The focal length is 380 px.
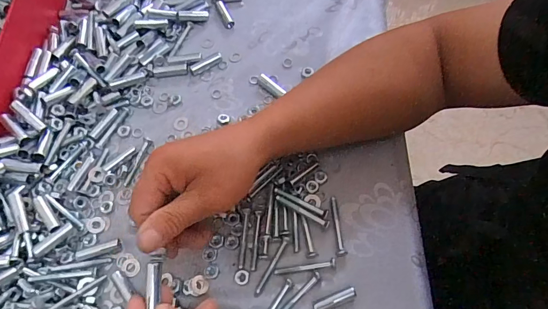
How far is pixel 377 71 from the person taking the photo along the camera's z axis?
34.4 centimetres

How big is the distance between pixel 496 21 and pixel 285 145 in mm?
213

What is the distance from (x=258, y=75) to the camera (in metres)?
0.440

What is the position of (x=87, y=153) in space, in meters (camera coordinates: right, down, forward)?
(-0.199, -0.001, 0.404)

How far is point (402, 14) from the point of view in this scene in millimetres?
1771

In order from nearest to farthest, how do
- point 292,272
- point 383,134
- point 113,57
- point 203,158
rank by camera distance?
point 203,158 < point 292,272 < point 383,134 < point 113,57

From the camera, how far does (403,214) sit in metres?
0.368

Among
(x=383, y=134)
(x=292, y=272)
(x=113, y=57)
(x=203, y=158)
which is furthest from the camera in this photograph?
(x=113, y=57)

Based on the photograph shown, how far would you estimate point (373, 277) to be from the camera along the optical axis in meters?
0.344

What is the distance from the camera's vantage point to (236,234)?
1.194 ft

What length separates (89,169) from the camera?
39.2 cm

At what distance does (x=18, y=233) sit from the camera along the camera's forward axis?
0.353 meters

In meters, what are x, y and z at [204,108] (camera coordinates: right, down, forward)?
(-0.078, -0.052, 0.427)

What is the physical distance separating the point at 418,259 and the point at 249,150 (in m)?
0.189

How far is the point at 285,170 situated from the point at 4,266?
0.268m

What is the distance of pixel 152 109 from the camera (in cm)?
43.0

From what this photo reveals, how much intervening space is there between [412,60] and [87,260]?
35.5 centimetres

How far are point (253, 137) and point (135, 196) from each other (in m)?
0.102

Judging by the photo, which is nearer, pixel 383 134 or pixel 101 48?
pixel 383 134

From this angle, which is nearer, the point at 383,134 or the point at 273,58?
the point at 383,134

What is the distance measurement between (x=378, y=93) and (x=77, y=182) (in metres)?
0.310

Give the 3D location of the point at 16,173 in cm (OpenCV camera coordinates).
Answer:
(-25.2, 1.9, 37.1)

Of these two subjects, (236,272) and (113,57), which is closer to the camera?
(236,272)
